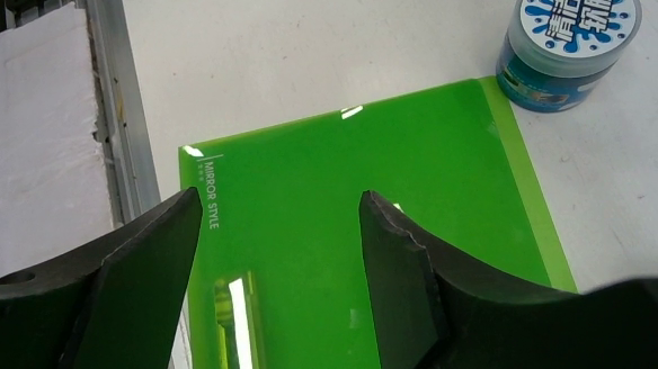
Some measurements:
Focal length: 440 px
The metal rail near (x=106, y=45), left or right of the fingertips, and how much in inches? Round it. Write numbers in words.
left: seven inches
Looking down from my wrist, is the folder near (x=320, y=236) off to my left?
nope
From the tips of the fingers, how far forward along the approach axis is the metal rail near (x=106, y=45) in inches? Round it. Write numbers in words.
eleven inches
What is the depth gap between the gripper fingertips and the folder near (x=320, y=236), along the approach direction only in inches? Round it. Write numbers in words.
three inches
